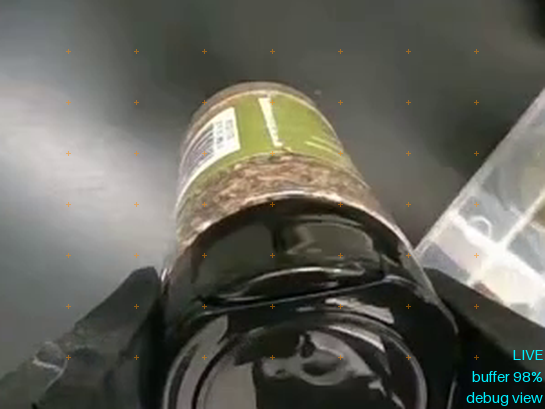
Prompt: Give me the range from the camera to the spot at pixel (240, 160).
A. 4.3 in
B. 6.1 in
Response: A

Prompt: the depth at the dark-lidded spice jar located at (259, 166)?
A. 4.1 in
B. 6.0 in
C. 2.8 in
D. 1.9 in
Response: A

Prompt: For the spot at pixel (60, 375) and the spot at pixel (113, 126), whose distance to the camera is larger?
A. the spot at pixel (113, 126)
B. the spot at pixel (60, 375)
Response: A

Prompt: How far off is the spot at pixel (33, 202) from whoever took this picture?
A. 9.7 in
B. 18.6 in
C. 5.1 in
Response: A

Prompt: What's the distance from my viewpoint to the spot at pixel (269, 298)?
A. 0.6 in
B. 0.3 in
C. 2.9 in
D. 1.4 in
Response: C

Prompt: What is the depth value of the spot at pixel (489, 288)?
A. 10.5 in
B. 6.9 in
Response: A

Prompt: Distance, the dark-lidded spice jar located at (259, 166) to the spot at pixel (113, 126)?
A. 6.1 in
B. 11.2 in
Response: A

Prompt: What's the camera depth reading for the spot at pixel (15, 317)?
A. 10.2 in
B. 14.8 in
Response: A

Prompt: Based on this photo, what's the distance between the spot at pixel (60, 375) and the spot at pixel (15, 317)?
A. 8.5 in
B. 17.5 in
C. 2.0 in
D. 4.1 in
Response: A

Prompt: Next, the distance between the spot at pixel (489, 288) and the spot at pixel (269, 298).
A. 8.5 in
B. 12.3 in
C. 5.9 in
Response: A

